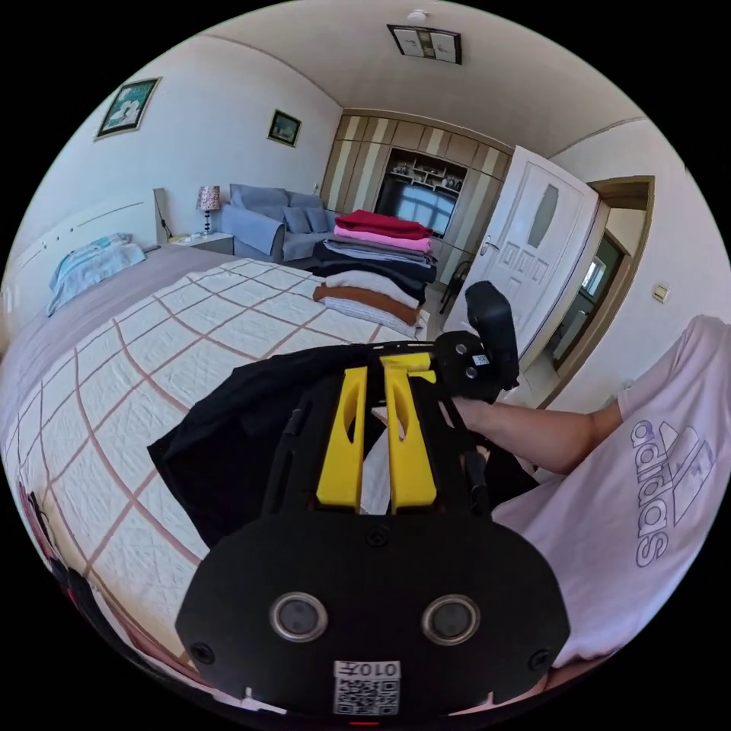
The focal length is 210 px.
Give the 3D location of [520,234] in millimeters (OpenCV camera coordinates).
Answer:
(1400, -1268, 1417)

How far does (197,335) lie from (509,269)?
2342 millimetres

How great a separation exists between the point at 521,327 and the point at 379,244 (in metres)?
2.059

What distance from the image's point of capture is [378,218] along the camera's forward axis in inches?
20.39

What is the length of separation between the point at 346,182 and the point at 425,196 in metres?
1.399

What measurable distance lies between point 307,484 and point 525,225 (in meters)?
2.370

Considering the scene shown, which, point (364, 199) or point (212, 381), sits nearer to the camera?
point (212, 381)

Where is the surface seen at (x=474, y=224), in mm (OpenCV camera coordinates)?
(1745, -2432, 2741)

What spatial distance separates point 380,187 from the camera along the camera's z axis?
282.3 centimetres

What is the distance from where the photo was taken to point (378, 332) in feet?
2.151

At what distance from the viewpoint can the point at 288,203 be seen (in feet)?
7.251

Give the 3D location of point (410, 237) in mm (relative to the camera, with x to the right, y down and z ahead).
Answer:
(115, -366, 504)

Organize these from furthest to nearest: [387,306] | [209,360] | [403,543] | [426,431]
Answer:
[387,306] > [209,360] > [426,431] > [403,543]

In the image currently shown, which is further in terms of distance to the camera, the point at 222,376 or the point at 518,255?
the point at 518,255

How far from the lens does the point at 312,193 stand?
2795mm

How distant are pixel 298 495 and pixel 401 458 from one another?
0.124 ft

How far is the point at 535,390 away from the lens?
206.9 cm

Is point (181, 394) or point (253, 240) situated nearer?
point (181, 394)

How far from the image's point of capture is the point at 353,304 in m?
0.666

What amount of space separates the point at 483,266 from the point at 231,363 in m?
2.195

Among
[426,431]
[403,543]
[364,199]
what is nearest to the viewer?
[403,543]

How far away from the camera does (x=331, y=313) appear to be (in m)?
0.681

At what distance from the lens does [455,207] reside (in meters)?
2.752
